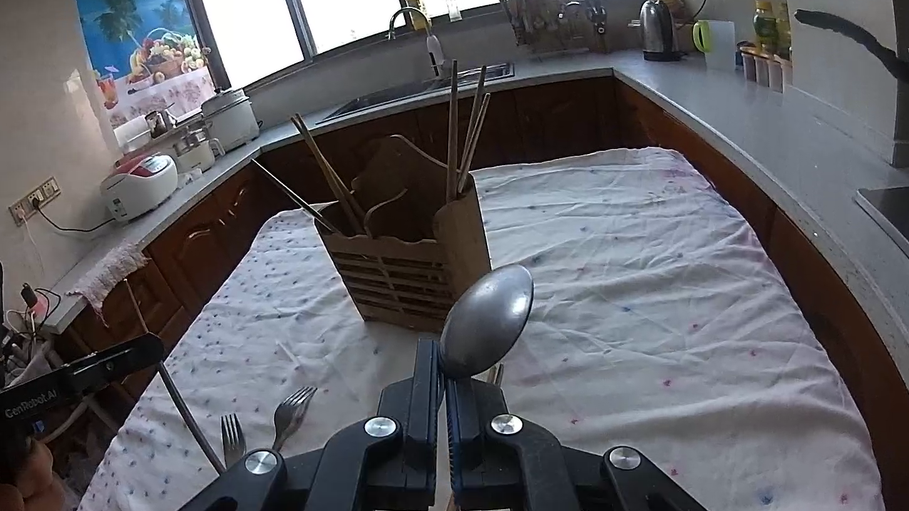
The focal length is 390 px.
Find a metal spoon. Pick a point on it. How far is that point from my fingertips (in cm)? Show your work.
Where the fingertips would meet: at (438, 355), depth ≈ 12.9 cm
Metal spoon: at (491, 322), depth ≈ 10.1 cm
Forward = object depth - fingertip depth = 10.1 - 12.9 = -2.8 cm
Right of the fingertips ≈ 1.4 cm
Down from the fingertips ≈ -1.7 cm
Straight-line distance = √(forward² + right² + down²) = √((-2.8)² + 1.4² + (-1.7)²) = 3.6 cm
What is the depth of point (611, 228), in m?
0.451
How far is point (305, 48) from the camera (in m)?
1.924
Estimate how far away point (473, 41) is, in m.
1.669
